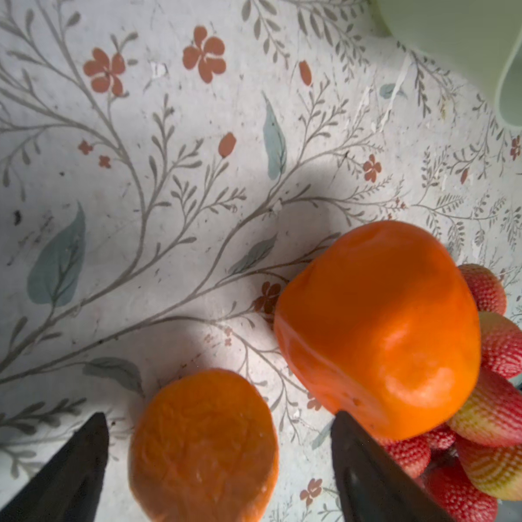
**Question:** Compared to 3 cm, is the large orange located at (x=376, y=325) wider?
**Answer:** Yep

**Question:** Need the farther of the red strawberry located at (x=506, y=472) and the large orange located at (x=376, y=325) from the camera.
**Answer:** red strawberry

